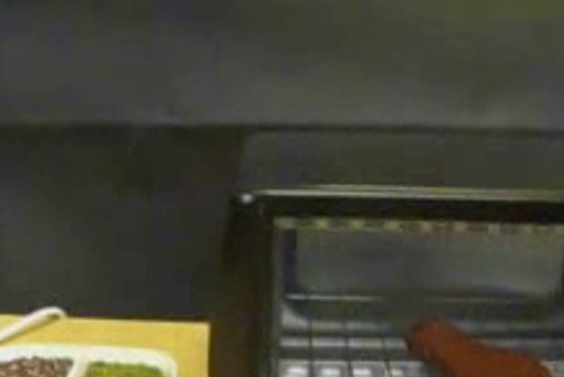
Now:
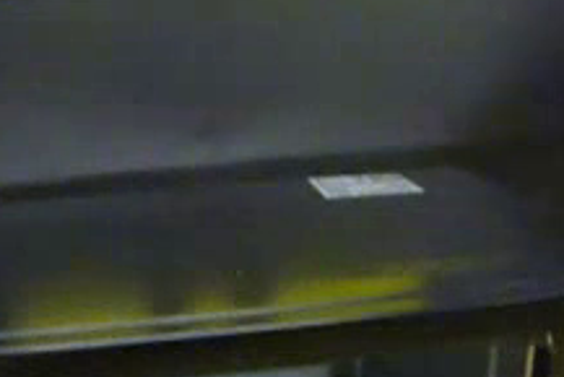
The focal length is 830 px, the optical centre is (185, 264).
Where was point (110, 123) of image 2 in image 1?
[407, 88]
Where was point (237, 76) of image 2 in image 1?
[502, 63]
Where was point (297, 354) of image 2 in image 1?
out of view
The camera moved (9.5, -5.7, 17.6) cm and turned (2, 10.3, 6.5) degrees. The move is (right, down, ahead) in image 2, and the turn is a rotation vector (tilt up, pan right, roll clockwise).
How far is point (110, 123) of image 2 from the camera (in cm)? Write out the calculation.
Match in image 1: (407, 88)
Lens distortion: too large to triangulate
Depth by eye ~ 53.2 cm
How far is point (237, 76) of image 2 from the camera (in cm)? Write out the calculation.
Match in image 1: (502, 63)
Lens distortion: too large to triangulate
Depth by eye ~ 54.0 cm
